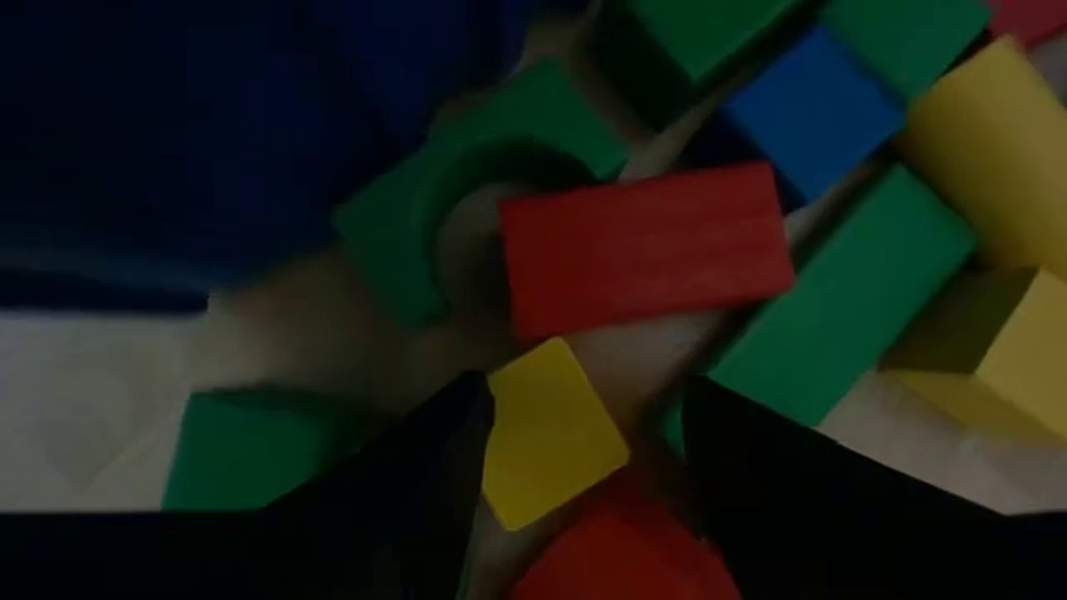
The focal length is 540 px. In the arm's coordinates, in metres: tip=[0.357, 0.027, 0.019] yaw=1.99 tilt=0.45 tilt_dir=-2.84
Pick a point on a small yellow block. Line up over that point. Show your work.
Small yellow block: pixel (547, 430)
Spot straight below the gripper: (587, 398)
Gap right in the image ≈ -0.009 m
Gap up in the image ≈ -0.005 m
Image right, in the arm's axes = (cos(yaw), sin(yaw)) = (cos(1.99), sin(1.99)) = (-0.407, 0.913)
Image up, in the arm's axes = (-sin(yaw), cos(yaw)) = (-0.913, -0.407)
Move = gap right × image right + gap up × image up = -0.009 × (-0.407, 0.913) + (-0.005) × (-0.913, -0.407) = (0.008, -0.006) m
New position = tip + move = (0.357, 0.027) + (0.008, -0.006) = (0.365, 0.021) m
Distance to move = √(0.008² + (-0.006)²) = 0.010 m
Lined up before the move (within 0.02 m)? 0.010 < 0.02, so yes
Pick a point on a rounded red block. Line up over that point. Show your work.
Rounded red block: pixel (617, 550)
Spot straight below the gripper: (587, 398)
Gap right in the image ≈ 0.008 m
Gap up in the image ≈ -0.034 m
Image right, in the arm's axes = (cos(yaw), sin(yaw)) = (cos(1.99), sin(1.99)) = (-0.407, 0.913)
Image up, in the arm's axes = (-sin(yaw), cos(yaw)) = (-0.913, -0.407)
Move = gap right × image right + gap up × image up = 0.008 × (-0.407, 0.913) + (-0.034) × (-0.913, -0.407) = (0.028, 0.021) m
New position = tip + move = (0.357, 0.027) + (0.028, 0.021) = (0.385, 0.048) m
Distance to move = √(0.028² + 0.021²) = 0.035 m
Lined up before the move (within 0.02 m)? 0.035 ≥ 0.02, so no
